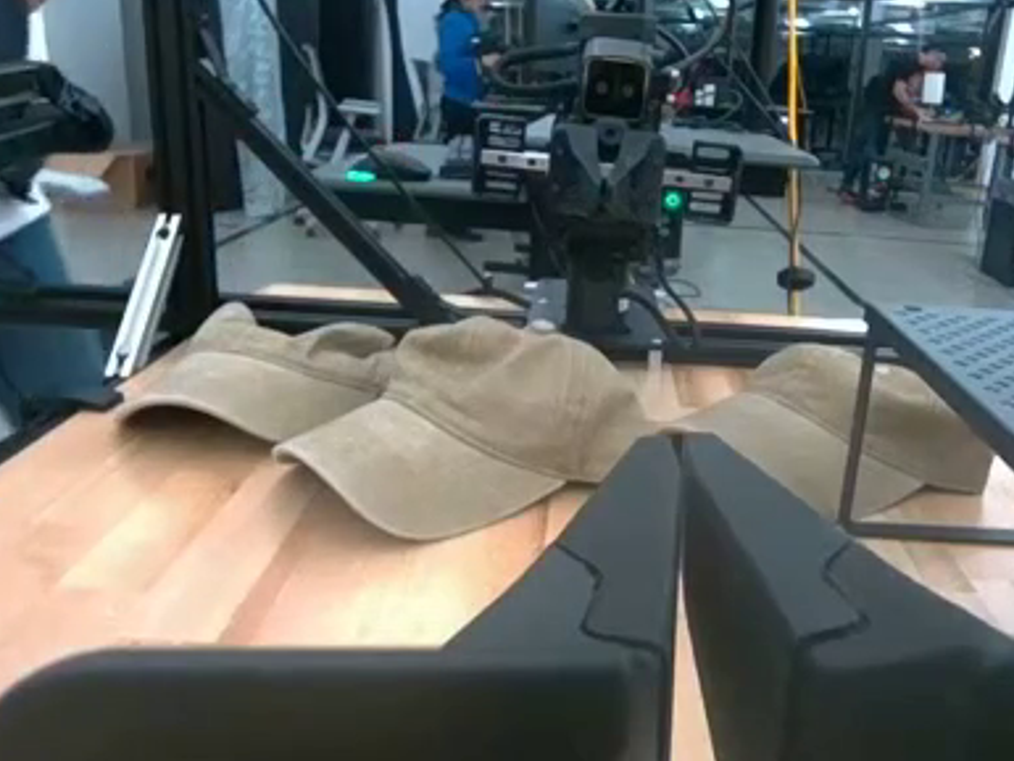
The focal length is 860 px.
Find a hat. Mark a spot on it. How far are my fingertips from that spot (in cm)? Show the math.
Where the fingertips would meet: at (690, 468), depth ≈ 10.9 cm
Hat: at (507, 414), depth ≈ 53.6 cm
Forward = object depth − fingertip depth = 53.6 − 10.9 = 42.7 cm
Right of the fingertips ≈ -7.3 cm
Down from the fingertips ≈ 3.9 cm
Distance = √(forward² + right² + down²) = √(42.7² + (-7.3)² + 3.9²) = 43.5 cm
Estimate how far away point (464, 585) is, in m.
0.431
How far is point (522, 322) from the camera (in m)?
0.802
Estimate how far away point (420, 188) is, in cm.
125.8
